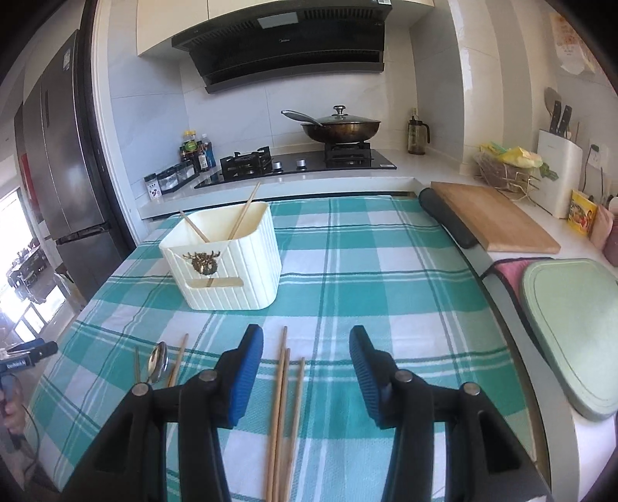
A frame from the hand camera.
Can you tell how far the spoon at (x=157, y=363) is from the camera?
259 mm.
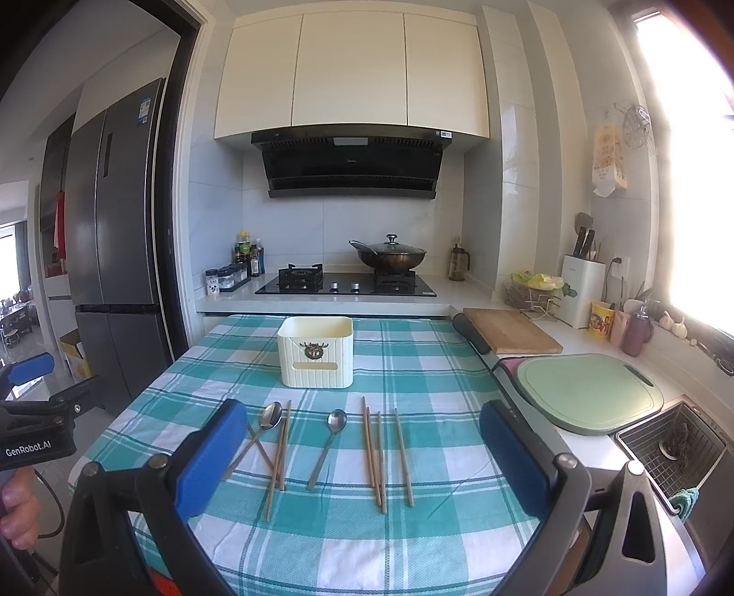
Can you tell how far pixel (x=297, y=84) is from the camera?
900 mm.
